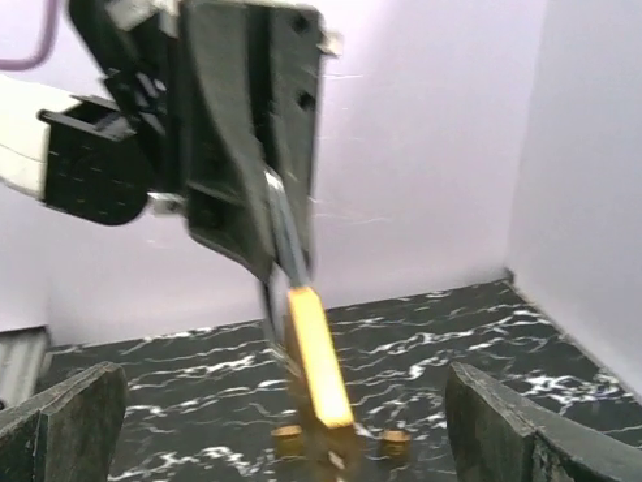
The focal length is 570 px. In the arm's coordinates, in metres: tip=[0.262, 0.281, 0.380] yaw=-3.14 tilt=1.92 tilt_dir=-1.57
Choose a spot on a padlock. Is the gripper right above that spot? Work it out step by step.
Padlock: pixel (317, 354)
Where the gripper would land: below the picture
Gap right in the picture ≈ 0.009 m
Gap up in the picture ≈ 0.014 m
Picture right, in the arm's axes = (cos(yaw), sin(yaw)) = (cos(-3.14), sin(-3.14)) = (-1.000, -0.002)
Picture up, in the arm's axes = (-sin(yaw), cos(yaw)) = (0.002, -1.000)
Move = gap right * picture right + gap up * picture up = 0.009 * (-1.000, -0.002) + 0.014 * (0.002, -1.000) = (-0.009, -0.014) m
Target = tip + move = (0.262, 0.281) + (-0.009, -0.014) = (0.253, 0.267) m
Distance to move = sqrt((-0.009)^2 + (-0.014)^2) = 0.017 m
Lined up (within 0.02 m)? 0.017 < 0.02, so yes
